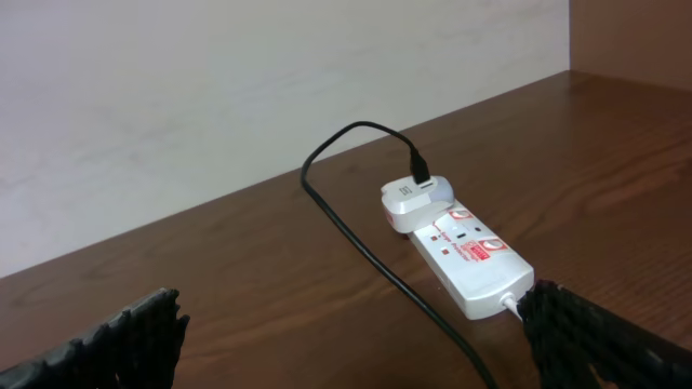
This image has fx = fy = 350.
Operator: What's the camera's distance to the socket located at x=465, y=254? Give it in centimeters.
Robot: 30.2 cm
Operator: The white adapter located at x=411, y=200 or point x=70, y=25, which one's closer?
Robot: the white adapter located at x=411, y=200
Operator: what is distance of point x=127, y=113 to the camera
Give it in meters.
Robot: 0.526 m
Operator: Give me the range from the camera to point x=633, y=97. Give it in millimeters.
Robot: 505 mm
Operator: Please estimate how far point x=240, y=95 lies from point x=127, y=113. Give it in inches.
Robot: 6.7 in
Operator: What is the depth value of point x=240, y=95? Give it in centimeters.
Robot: 55.5 cm
